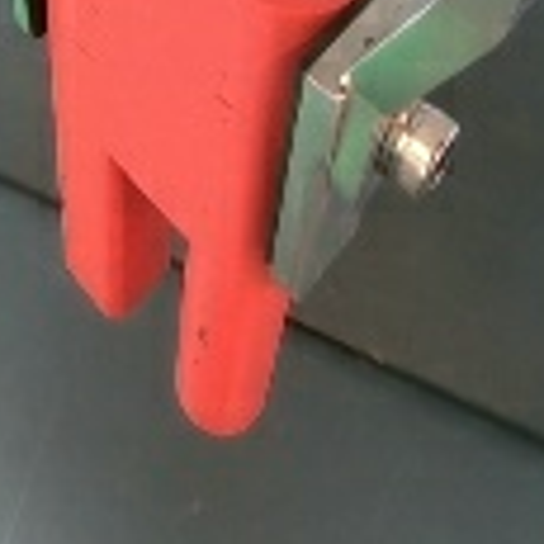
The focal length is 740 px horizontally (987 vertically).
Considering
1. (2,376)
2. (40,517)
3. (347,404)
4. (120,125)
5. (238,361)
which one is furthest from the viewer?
(347,404)

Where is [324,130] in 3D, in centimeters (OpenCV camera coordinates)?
(0.7, -1.6, 11.2)

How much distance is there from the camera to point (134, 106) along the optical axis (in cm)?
13.8

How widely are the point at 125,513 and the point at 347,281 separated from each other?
5.50 inches

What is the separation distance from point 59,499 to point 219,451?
78 mm

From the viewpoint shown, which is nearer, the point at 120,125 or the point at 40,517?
the point at 120,125

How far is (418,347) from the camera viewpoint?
38.6 cm

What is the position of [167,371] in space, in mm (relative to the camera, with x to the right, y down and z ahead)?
(-53, 38, 370)

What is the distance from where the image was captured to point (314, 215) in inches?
4.94

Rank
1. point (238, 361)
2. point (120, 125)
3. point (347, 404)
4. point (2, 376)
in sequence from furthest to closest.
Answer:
point (347, 404) > point (2, 376) > point (238, 361) > point (120, 125)

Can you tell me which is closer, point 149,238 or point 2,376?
point 149,238

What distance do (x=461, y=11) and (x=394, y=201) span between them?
0.278 m

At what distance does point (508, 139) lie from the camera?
0.366 m

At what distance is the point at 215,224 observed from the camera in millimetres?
139

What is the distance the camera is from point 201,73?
12.2 centimetres

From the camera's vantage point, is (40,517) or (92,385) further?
(92,385)

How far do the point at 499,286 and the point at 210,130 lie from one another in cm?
27.8

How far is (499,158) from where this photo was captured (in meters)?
0.367

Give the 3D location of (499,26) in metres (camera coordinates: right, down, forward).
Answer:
(0.027, -0.023, 0.097)

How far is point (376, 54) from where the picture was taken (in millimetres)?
107

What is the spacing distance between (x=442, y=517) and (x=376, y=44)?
291 millimetres

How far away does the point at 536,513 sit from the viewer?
1.250 ft

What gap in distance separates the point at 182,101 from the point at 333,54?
1.19 inches
